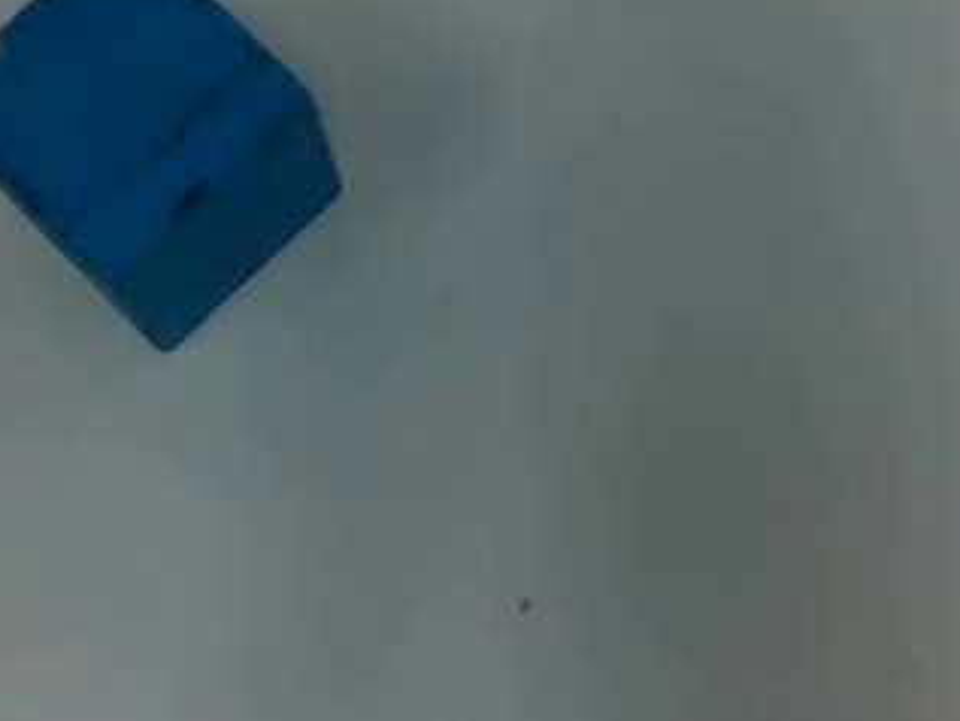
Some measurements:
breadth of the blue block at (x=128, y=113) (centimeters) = 6.5
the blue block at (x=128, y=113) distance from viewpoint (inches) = 12.7
